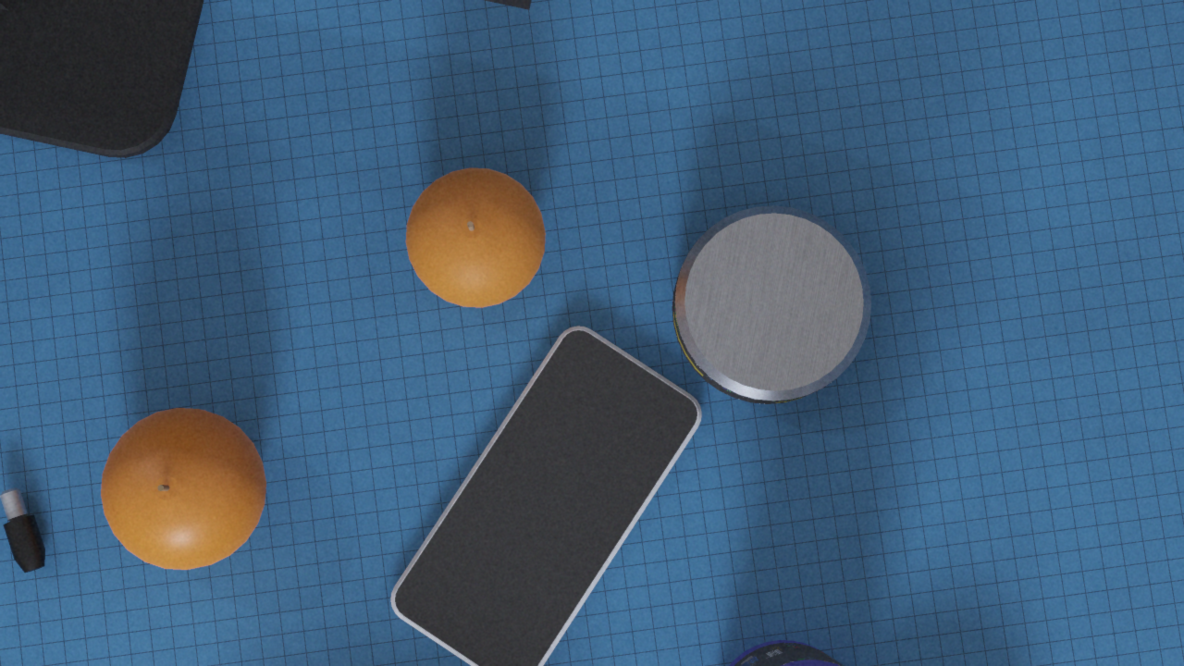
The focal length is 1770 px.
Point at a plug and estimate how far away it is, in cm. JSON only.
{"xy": [22, 532], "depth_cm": 77.6}
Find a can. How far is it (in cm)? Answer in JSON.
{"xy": [771, 304], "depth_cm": 76.4}
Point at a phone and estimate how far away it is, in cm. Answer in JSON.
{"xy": [547, 504], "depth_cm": 78.2}
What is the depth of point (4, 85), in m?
0.80
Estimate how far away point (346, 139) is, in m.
0.81
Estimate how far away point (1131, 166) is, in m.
0.81
